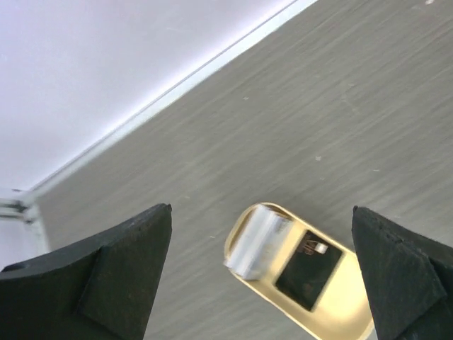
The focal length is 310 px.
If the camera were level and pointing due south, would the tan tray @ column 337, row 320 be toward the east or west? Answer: west
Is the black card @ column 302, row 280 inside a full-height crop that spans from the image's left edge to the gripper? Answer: no
